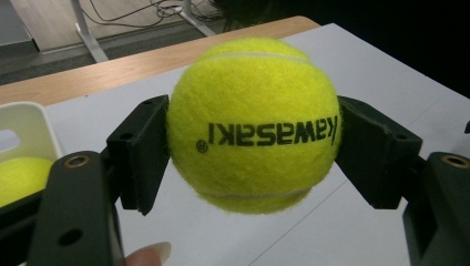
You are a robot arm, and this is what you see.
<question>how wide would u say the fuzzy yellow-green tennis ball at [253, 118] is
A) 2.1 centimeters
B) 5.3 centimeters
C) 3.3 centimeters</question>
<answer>B)</answer>
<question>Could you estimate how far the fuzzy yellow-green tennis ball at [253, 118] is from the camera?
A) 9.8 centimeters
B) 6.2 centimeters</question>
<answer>B)</answer>
